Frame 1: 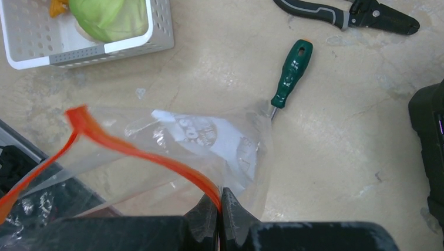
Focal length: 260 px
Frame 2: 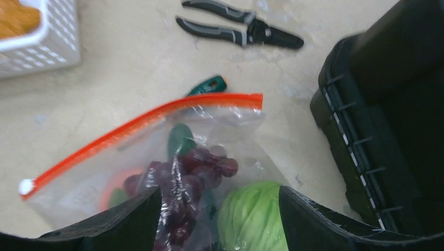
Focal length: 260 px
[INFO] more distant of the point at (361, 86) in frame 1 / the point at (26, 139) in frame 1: the point at (26, 139) in frame 1
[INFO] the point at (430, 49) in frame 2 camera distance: 139 mm
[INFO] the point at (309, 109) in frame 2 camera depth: 328 mm
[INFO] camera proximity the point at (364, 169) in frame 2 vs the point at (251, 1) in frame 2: the point at (364, 169) in frame 2
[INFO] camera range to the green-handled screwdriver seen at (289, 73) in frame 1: 310 mm
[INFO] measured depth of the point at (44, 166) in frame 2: 321 mm
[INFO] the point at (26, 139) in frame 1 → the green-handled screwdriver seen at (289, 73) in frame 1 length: 453 mm
